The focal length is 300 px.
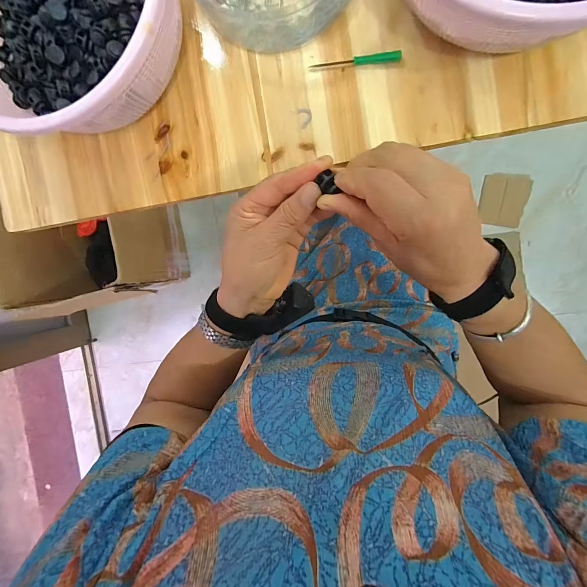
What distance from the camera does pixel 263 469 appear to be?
0.660 ft

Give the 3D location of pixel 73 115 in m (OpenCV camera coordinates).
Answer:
(-0.203, -0.166, 0.279)

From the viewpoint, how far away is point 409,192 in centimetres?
16.9

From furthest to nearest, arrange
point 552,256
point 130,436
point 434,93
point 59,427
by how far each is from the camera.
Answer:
point 59,427 → point 552,256 → point 434,93 → point 130,436

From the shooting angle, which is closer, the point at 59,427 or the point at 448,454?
the point at 448,454

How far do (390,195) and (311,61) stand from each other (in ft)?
0.849

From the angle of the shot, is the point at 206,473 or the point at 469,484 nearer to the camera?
the point at 469,484

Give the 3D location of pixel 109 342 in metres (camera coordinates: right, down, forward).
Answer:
(-0.793, 0.209, 1.343)

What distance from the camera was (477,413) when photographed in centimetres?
24.6

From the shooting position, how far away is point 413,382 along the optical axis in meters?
0.253

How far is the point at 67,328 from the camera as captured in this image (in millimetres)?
1251

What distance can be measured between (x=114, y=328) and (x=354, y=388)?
1357mm

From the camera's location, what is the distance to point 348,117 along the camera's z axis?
32.7 centimetres

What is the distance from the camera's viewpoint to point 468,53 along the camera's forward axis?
29.9cm

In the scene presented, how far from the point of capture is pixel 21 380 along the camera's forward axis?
1328 mm

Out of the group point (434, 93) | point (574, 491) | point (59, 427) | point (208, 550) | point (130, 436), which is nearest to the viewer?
point (208, 550)

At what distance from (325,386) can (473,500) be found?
0.119 metres

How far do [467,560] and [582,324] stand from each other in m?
1.304

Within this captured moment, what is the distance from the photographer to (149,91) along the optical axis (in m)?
0.320

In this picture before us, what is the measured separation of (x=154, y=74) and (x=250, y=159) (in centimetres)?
12.3

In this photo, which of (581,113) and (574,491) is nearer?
(574,491)

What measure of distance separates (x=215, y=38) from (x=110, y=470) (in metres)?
0.444

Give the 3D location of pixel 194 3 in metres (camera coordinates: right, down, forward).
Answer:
(-0.114, -0.337, 0.340)
